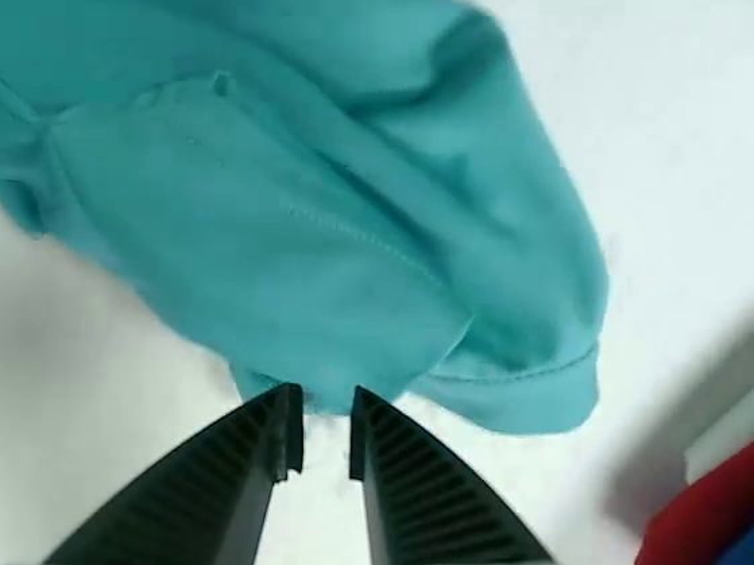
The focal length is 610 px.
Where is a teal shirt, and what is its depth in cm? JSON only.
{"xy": [296, 198], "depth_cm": 20.7}
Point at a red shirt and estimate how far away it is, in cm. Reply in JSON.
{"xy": [688, 534], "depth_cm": 21.7}
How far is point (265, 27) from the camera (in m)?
0.200
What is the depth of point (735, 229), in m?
0.219
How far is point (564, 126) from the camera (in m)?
0.211
